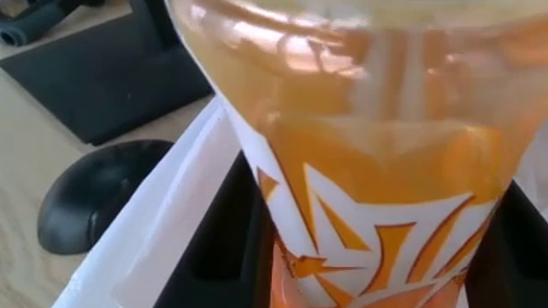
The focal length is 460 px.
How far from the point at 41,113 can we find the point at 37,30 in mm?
199

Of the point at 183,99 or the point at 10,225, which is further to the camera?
the point at 183,99

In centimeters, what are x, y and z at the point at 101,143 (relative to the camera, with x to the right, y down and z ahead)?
(-11.7, -0.7, 33.5)

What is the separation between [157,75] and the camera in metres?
0.387

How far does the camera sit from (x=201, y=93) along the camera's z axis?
362 mm

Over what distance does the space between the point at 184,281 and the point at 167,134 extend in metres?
0.258

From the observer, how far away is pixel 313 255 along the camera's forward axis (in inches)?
3.24

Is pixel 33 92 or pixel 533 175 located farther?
pixel 33 92

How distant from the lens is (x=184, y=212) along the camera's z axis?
14.4 centimetres

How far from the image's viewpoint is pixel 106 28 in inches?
19.74

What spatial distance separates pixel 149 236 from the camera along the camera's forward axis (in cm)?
14.0

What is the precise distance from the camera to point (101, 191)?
0.251 m

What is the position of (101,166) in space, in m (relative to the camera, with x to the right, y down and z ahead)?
(-0.092, 0.007, 0.261)

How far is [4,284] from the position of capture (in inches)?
9.49

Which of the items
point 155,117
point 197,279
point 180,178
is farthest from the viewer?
point 155,117

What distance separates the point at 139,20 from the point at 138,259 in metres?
0.330

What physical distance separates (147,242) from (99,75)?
0.303 metres

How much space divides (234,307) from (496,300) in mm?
46

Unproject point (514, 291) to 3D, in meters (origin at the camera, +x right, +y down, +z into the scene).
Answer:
(0.040, 0.023, 0.072)

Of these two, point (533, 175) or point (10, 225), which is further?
point (10, 225)

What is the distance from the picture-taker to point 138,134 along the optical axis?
1.101ft

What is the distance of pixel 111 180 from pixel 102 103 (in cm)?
12.9

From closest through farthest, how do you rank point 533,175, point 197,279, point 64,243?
1. point 197,279
2. point 533,175
3. point 64,243
